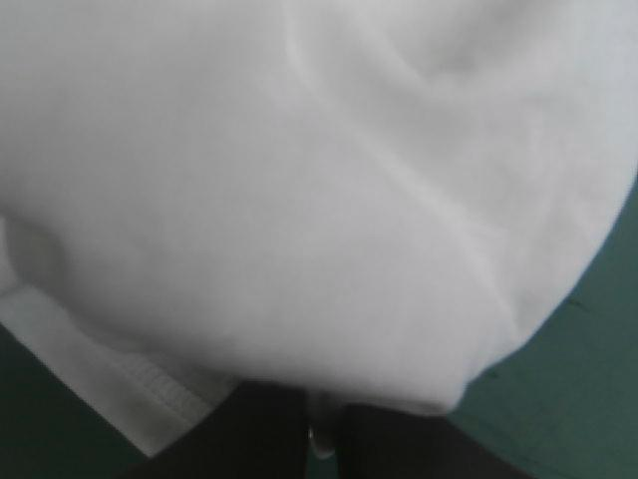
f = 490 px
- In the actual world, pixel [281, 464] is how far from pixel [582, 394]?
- ~78 mm
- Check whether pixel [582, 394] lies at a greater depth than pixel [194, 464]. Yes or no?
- yes
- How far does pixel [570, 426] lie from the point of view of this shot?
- It's about 111 mm away.
